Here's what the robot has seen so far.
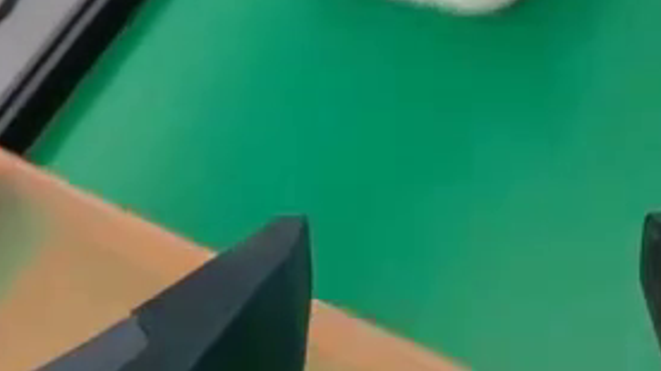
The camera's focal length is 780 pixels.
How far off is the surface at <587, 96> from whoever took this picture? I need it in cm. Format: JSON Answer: {"value_cm": 30.3}
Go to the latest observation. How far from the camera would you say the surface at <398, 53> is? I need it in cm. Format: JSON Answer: {"value_cm": 35.0}
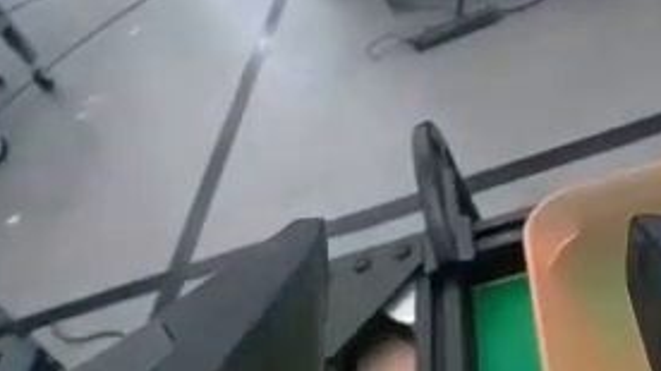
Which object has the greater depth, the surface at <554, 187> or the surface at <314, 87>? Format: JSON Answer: {"value": "surface at <314, 87>"}
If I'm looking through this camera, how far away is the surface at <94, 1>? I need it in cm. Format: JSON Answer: {"value_cm": 453.9}
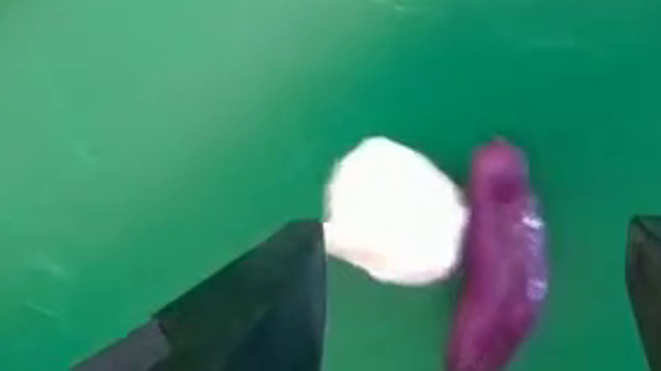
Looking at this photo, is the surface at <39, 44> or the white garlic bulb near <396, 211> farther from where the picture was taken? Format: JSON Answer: {"value": "surface at <39, 44>"}
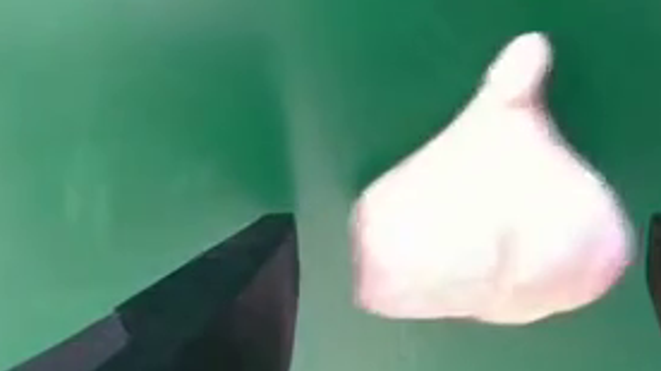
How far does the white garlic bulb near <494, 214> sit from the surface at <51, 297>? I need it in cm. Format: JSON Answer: {"value_cm": 6.7}
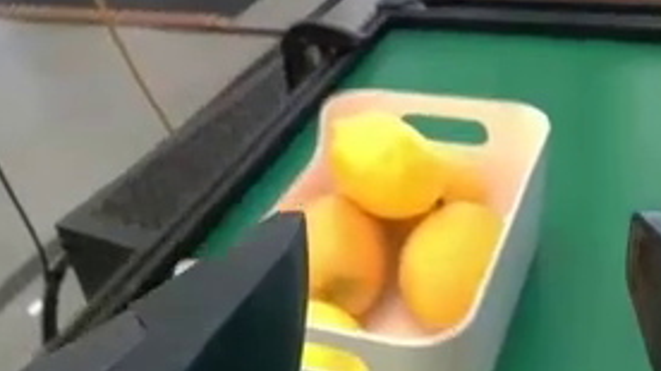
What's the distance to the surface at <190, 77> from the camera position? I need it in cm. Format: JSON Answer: {"value_cm": 265.8}
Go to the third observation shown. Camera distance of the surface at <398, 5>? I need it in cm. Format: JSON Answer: {"value_cm": 18.3}
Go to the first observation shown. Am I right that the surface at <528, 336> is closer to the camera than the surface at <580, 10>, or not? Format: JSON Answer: {"value": true}
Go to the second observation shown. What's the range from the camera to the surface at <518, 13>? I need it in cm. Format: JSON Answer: {"value_cm": 230.5}
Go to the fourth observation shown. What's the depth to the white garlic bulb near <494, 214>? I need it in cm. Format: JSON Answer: {"value_cm": 10.3}
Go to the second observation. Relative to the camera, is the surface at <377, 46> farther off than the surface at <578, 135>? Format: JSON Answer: {"value": true}
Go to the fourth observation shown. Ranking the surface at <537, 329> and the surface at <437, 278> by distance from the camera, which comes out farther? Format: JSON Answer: {"value": "surface at <537, 329>"}
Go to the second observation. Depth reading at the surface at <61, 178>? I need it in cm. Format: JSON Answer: {"value_cm": 294.5}
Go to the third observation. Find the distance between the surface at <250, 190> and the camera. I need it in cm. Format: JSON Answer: {"value_cm": 20.0}
